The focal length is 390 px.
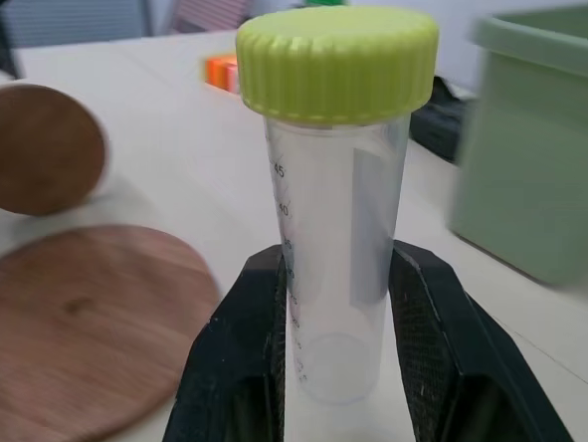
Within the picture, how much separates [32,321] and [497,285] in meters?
0.279

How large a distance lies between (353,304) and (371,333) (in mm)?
16

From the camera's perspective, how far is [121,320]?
205mm

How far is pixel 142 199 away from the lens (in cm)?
31.2

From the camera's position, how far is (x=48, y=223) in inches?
10.96

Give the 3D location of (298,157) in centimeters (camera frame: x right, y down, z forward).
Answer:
(0.1, -1.1, 6.9)

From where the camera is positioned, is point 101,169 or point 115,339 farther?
point 101,169

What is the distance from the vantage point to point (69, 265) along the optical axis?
0.761 ft

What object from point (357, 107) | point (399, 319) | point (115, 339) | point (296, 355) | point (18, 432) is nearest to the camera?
point (357, 107)

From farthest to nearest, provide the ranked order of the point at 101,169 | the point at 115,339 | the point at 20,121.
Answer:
the point at 101,169
the point at 20,121
the point at 115,339

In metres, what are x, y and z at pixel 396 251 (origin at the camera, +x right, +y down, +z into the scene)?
(0.023, 0.007, 0.087)

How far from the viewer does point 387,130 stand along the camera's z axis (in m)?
0.066

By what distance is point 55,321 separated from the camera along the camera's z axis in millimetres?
200

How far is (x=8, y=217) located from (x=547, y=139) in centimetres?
35.3

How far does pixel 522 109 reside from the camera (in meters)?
0.217

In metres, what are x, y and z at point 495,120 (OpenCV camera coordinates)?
(0.120, -0.060, 0.232)

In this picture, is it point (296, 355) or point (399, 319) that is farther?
point (296, 355)

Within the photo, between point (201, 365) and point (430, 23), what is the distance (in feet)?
0.212

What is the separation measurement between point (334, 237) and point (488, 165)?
0.210 meters

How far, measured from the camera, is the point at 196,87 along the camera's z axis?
53.3 cm

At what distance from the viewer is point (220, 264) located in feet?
0.853

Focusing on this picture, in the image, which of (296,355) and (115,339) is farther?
(115,339)

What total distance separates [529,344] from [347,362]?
0.180 meters
